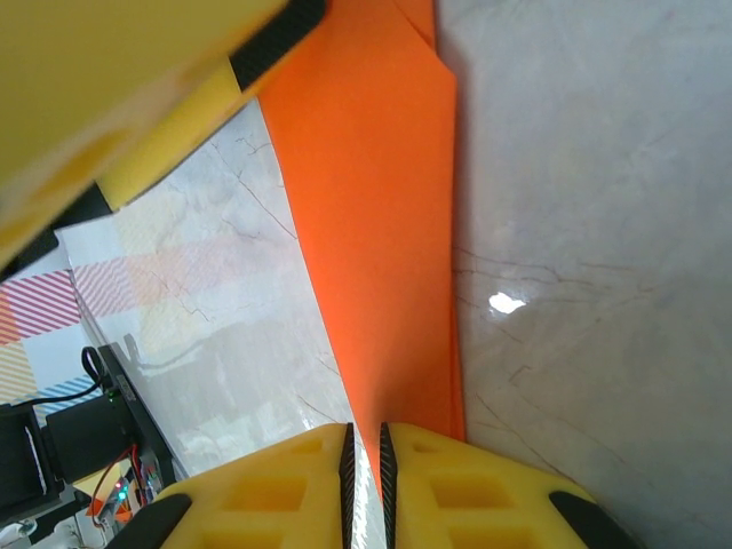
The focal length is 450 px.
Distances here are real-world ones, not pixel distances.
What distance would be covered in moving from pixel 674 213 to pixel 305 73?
6.7cm

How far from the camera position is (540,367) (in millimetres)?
65

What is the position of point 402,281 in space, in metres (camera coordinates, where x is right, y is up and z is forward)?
(0.007, -0.001, 0.081)

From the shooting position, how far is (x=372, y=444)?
0.101 metres

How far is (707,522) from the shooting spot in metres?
0.052

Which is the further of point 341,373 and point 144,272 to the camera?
point 144,272

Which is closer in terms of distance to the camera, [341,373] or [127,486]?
[341,373]

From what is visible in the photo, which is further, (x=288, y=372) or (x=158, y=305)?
(x=158, y=305)

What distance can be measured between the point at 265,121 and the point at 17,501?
1.259 feet

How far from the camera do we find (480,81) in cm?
6.0

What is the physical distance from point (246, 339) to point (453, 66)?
0.380 feet

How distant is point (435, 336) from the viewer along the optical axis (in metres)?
0.078

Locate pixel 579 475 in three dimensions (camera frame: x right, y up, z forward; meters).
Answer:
(0.031, -0.029, 0.064)

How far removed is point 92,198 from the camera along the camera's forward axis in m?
0.095

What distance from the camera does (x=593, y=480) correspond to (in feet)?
0.205

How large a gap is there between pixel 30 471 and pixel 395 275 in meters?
0.398

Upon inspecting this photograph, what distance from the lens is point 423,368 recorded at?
0.269ft

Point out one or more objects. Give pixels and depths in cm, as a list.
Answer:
- orange sheet (378,206): 8.1 cm
